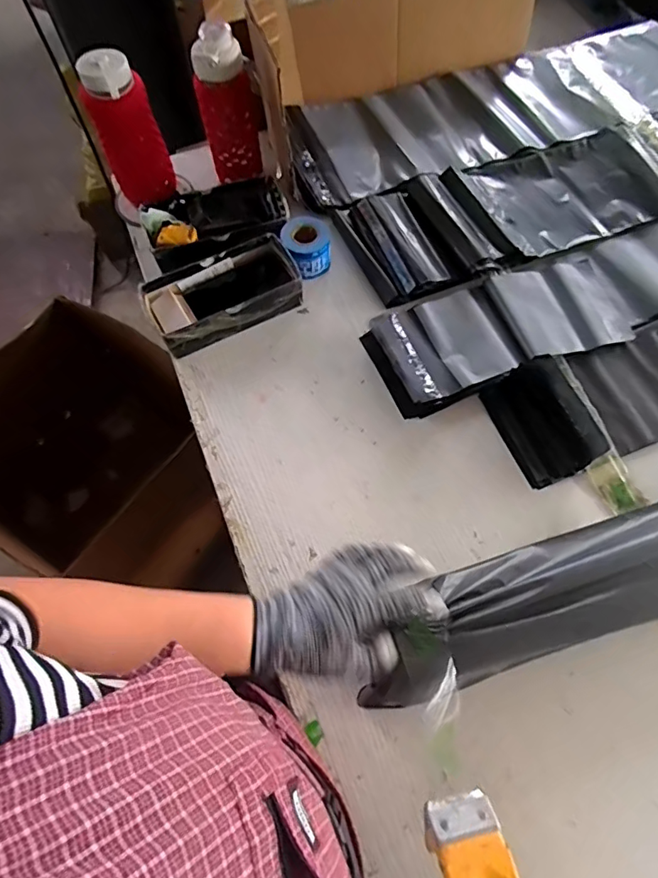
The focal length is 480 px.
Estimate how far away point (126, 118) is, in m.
0.701
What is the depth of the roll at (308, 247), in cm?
75.3
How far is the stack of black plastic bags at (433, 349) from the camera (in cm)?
68.4
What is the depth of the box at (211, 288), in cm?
71.6
